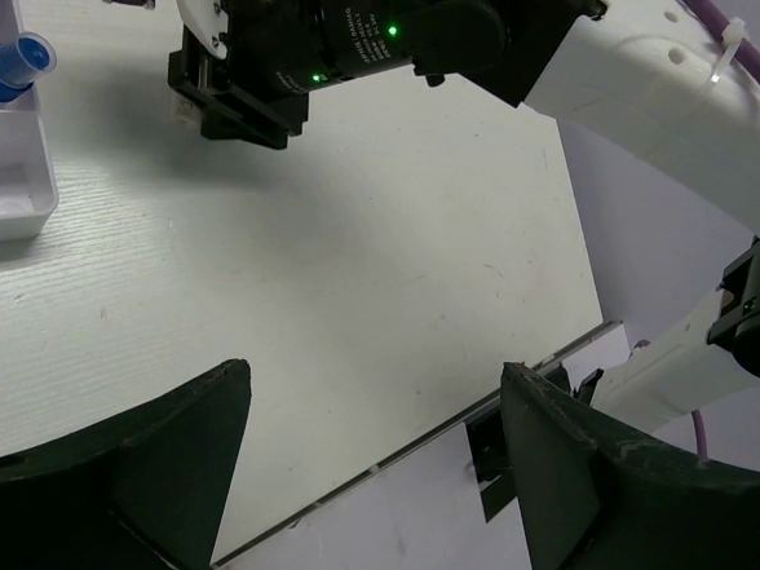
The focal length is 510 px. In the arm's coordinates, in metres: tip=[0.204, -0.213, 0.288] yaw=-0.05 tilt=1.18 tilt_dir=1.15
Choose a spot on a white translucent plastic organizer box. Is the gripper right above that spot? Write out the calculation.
White translucent plastic organizer box: at (22, 197)
Where the gripper would land: (127, 383)
Offset right in the picture ≈ -0.073 m
Offset up in the picture ≈ 0.118 m
Picture right, in the arm's axes = (cos(yaw), sin(yaw)) = (cos(-0.05), sin(-0.05)) = (0.999, -0.050)
Picture up, in the arm's axes = (-sin(yaw), cos(yaw)) = (0.050, 0.999)
Move = offset right × picture right + offset up × picture up = -0.073 × (0.999, -0.050) + 0.118 × (0.050, 0.999) = (-0.067, 0.122) m
Goal = tip + move = (0.204, -0.213) + (-0.067, 0.122) = (0.137, -0.091) m
Distance to move = √((-0.067)² + 0.122²) = 0.139 m
Lined up (within 0.02 m)? 0.139 ≥ 0.02, so no
